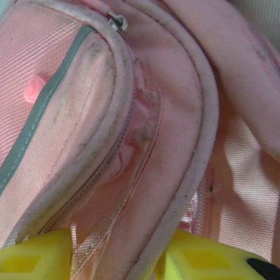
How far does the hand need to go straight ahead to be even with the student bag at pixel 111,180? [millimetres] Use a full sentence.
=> Ignoring sideways offset, the student bag at pixel 111,180 is ahead of the fingertips along the tool axis by 9 mm.
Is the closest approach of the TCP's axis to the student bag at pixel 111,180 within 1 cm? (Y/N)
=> N.
